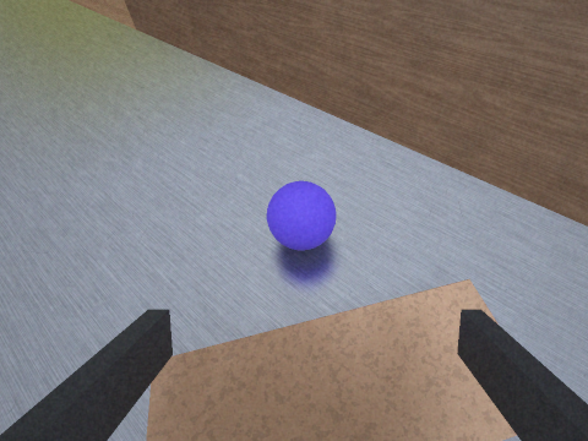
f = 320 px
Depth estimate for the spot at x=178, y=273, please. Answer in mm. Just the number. 274
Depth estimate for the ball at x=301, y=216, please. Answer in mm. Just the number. 236
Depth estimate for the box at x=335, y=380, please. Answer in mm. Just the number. 174
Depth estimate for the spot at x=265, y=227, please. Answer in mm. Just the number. 298
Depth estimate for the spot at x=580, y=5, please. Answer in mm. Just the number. 357
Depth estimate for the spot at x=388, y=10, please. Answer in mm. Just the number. 531
